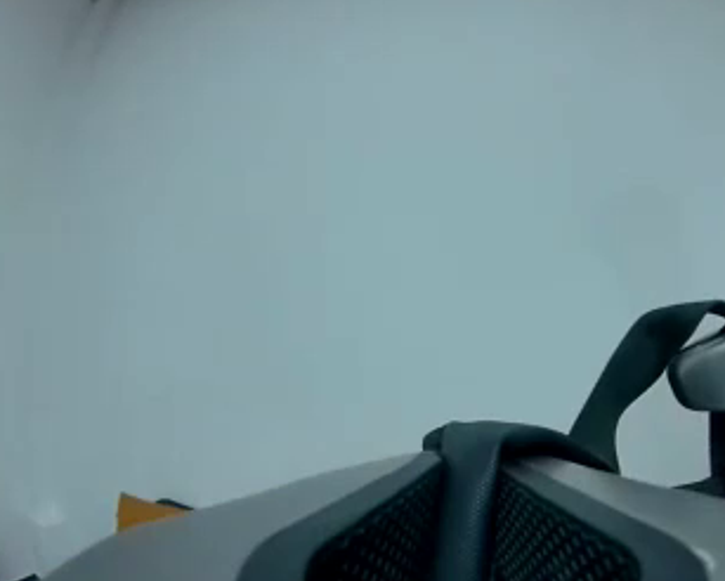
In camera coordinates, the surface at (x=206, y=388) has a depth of 95.0 cm.
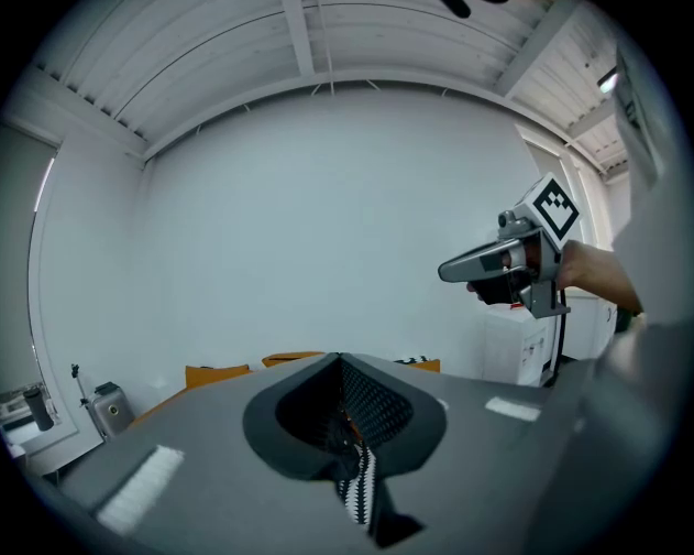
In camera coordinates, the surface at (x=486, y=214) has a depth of 91.7 cm.
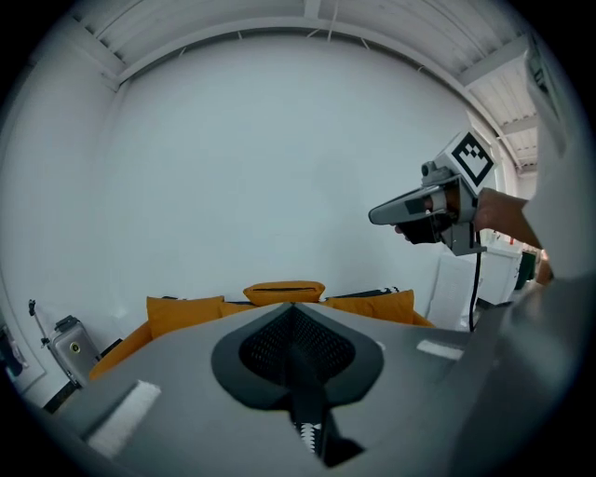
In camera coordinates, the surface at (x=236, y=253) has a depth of 72.5 cm.
